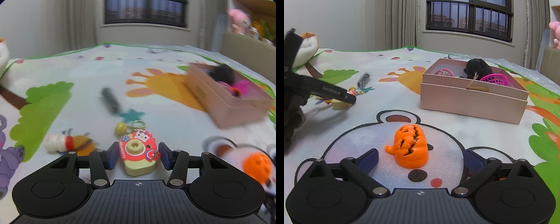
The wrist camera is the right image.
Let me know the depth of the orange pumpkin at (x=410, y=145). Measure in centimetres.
The camera is 13.9 centimeters from the orange pumpkin at (x=410, y=145).

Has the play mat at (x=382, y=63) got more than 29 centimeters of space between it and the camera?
yes

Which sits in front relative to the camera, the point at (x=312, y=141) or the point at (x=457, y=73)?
Should be the point at (x=312, y=141).

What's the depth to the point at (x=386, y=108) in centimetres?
Its depth is about 25.5 centimeters.

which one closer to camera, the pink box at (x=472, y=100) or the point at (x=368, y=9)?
Pretty sure it's the pink box at (x=472, y=100).

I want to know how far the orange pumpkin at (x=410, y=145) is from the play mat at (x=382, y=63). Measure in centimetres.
Estimated: 58.3 centimeters.

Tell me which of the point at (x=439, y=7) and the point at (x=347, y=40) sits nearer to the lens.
I'd say the point at (x=347, y=40).

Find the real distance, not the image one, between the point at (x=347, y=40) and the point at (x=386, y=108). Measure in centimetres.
Estimated: 125.3 centimeters.

